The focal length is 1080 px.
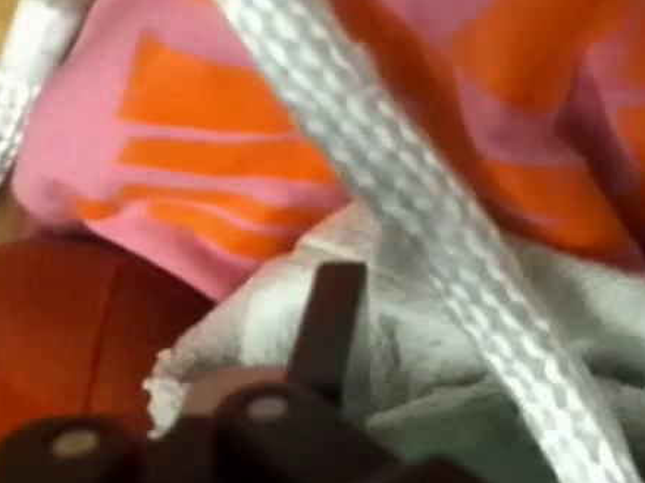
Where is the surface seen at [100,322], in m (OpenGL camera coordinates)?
(-0.041, -0.015, -0.212)

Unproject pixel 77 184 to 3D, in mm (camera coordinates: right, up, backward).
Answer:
(-43, 10, -197)

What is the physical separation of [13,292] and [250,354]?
2.07 inches

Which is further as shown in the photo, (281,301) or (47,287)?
(47,287)

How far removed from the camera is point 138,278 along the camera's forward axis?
220mm

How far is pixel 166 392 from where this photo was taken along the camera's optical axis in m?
0.20

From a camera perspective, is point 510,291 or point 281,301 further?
point 281,301

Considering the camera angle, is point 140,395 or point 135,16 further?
point 140,395

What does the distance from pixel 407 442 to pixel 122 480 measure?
0.278 feet

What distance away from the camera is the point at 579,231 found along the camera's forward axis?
0.551ft

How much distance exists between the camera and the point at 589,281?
6.62 inches

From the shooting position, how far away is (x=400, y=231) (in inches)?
6.27

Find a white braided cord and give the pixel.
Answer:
[372,135]

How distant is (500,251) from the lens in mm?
159

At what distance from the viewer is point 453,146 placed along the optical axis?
158 millimetres

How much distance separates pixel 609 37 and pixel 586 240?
0.107 ft

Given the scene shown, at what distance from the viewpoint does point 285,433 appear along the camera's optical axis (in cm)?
11.4
